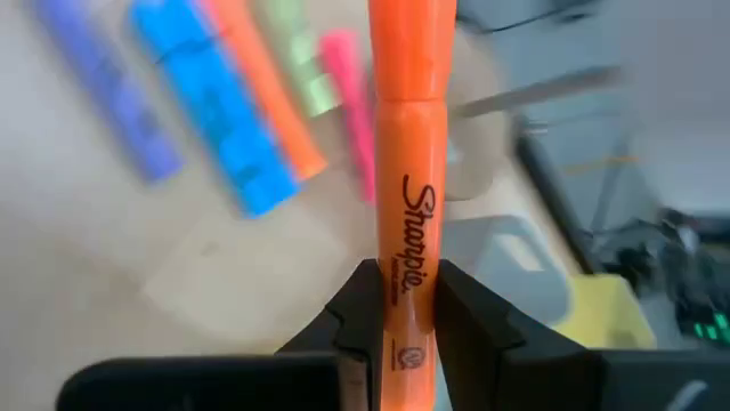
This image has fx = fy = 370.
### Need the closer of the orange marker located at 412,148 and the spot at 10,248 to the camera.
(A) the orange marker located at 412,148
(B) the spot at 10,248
A

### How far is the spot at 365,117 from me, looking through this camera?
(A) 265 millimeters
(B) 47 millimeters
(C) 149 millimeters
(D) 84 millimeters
A

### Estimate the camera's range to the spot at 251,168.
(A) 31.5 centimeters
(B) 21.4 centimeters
B

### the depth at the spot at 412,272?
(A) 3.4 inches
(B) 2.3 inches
A

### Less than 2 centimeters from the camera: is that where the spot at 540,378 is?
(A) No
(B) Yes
A

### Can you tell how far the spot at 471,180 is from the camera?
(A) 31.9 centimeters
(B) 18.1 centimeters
A

